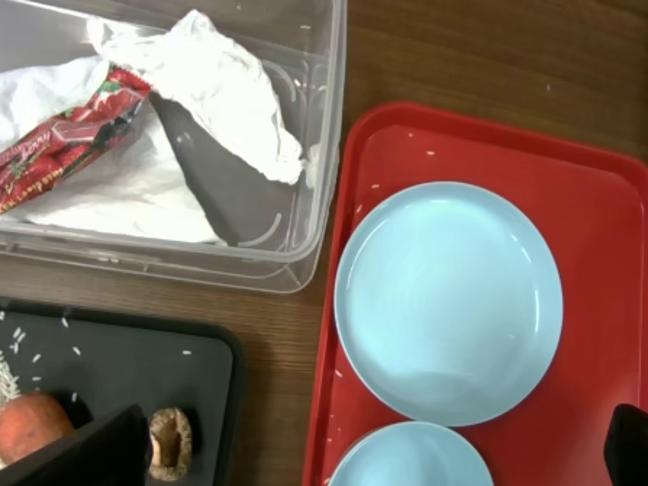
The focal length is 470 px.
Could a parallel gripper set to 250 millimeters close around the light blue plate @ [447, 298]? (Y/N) Y.
